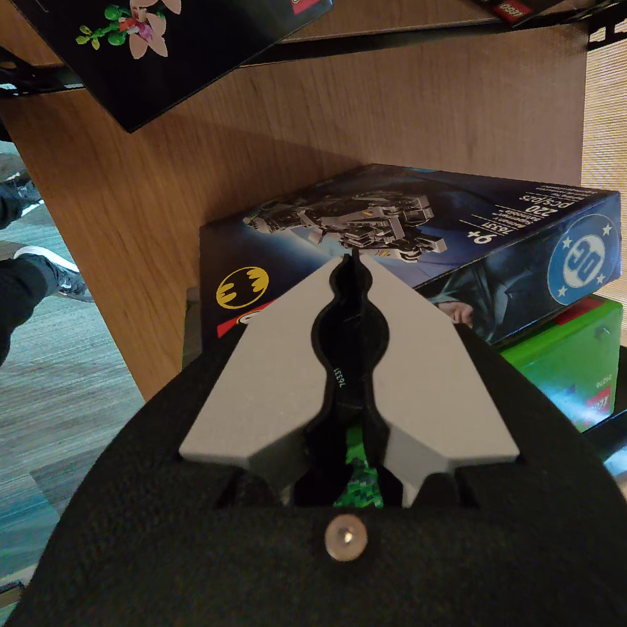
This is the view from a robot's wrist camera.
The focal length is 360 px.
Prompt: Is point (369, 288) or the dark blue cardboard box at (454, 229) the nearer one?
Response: Point (369, 288).

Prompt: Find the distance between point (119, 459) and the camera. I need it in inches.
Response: Approximately 2.7 in.

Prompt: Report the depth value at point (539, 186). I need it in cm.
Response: Approximately 17.0 cm.

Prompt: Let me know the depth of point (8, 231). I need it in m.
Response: Approximately 1.286 m.

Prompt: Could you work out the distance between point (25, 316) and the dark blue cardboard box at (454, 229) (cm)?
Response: Approximately 104.2 cm.

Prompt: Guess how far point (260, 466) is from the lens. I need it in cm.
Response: Approximately 6.7 cm.

